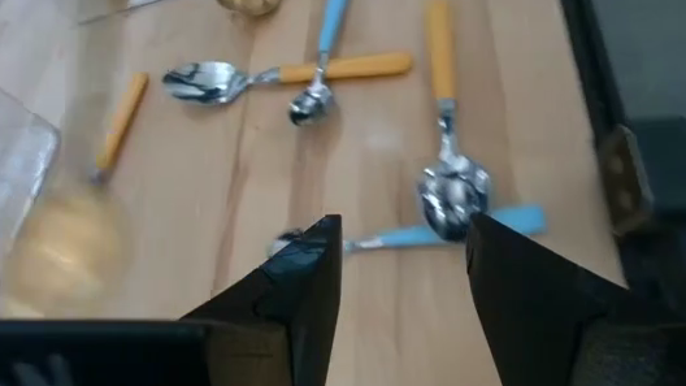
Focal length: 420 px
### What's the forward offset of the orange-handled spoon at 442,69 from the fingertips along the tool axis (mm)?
Around 188 mm forward.

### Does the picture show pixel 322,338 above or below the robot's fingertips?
Pixel 322,338 appears below the robot's fingertips in the picture.

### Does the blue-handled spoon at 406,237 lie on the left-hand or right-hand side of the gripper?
From what I can see, right.

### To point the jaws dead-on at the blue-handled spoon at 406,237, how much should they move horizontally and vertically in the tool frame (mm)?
It's 16 mm right and 65 mm down in the gripper's frame.

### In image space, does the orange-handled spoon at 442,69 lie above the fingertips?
Yes.

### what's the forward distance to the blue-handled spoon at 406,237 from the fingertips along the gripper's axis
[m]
About 0.113 m.

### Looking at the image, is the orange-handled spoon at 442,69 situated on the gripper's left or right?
For the orange-handled spoon at 442,69, it's right.

